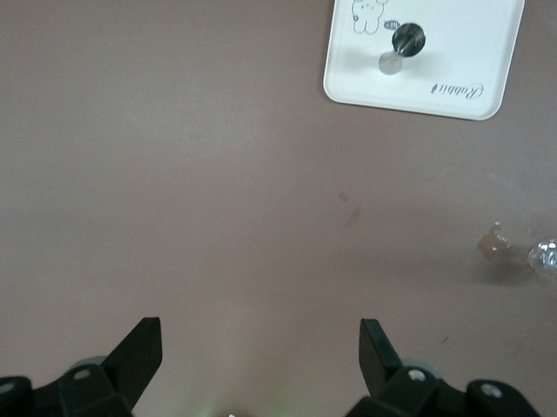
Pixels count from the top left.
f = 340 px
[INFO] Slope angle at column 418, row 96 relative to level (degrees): 1
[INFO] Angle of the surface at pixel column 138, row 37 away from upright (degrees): 90
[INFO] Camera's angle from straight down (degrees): 9
